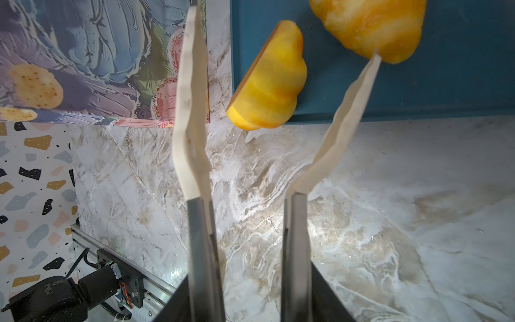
the paper bag at (83,55) left/right of gripper - left
the small croissant at (267,83) left/right of gripper - right
the bigger croissant at (370,25) left/right of gripper - right
forward reach from the jaw tips to the paper bag at (83,55) - 0.090 metres
